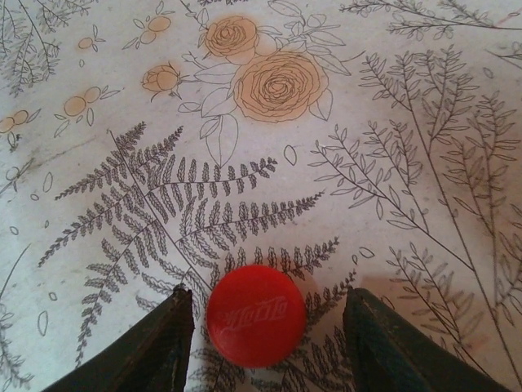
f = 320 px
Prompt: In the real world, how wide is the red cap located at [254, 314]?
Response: 0.030 metres.

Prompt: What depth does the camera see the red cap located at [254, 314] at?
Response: 0.091 metres.

